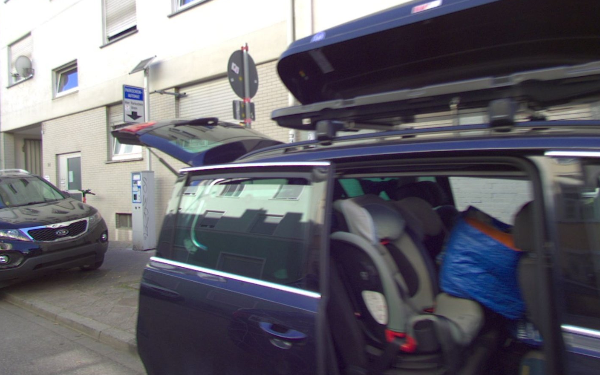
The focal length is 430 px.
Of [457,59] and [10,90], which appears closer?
[457,59]

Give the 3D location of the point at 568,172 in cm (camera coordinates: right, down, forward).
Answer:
(85, -5, 141)

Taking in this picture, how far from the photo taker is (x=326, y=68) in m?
2.85

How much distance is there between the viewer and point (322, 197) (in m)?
1.76

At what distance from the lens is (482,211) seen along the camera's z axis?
2.21 meters

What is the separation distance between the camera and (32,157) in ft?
50.0

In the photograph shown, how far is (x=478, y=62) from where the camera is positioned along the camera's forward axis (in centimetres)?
253

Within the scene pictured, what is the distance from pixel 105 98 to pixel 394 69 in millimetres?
9213

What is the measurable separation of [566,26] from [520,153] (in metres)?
1.14

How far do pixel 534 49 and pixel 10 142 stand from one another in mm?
16720

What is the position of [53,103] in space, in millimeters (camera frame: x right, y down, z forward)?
(-7061, -2323, 11680)

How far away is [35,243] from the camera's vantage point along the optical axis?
547 cm

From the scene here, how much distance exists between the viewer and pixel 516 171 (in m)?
1.55

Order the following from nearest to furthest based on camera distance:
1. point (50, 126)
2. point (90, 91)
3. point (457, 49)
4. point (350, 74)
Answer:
point (457, 49) → point (350, 74) → point (90, 91) → point (50, 126)

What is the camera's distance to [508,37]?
7.66ft

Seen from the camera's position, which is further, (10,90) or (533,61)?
(10,90)

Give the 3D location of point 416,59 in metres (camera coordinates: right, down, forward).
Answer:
(0.69, -0.74, 2.56)

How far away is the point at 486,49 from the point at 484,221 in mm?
985

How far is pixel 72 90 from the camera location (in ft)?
42.1

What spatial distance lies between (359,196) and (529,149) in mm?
776

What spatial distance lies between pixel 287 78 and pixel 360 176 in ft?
3.56

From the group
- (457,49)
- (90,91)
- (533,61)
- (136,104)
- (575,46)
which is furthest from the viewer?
(90,91)
